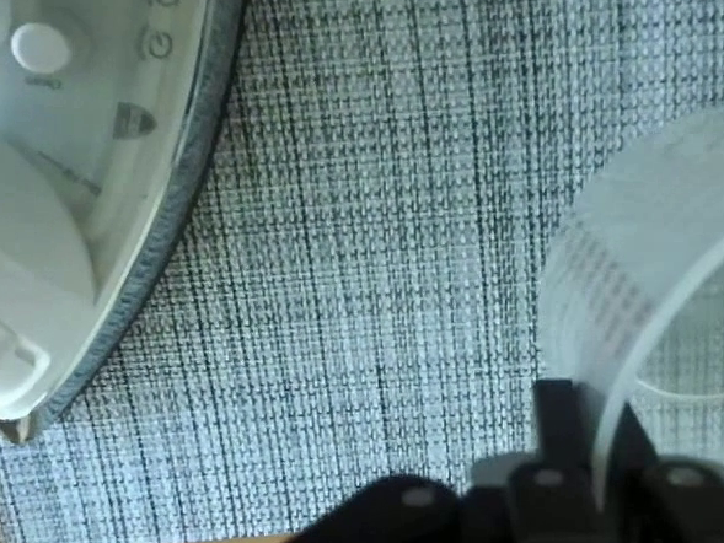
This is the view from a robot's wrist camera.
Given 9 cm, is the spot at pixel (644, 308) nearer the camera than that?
no
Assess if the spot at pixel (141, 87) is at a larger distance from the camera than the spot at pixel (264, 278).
no
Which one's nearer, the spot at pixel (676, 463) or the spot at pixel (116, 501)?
the spot at pixel (676, 463)
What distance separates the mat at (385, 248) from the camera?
25.6 cm
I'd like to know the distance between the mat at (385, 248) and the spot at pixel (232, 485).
9.0 cm
